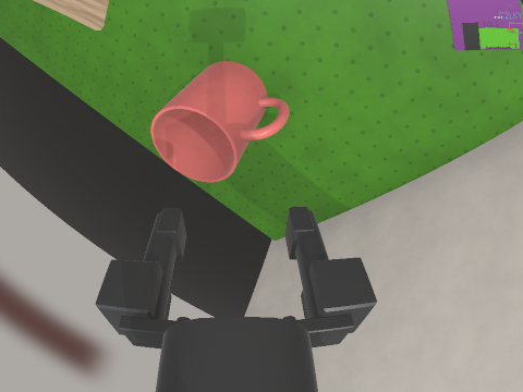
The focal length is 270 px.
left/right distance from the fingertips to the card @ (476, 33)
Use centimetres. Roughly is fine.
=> Right 22 cm.
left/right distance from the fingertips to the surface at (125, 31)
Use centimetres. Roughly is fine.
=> Left 14 cm.
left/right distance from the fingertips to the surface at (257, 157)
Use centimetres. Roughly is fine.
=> Right 3 cm.
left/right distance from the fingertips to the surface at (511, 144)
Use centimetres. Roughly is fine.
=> Right 30 cm.
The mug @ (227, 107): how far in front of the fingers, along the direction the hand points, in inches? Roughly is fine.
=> 5 in.
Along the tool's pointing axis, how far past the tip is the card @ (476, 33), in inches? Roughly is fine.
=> 4 in.
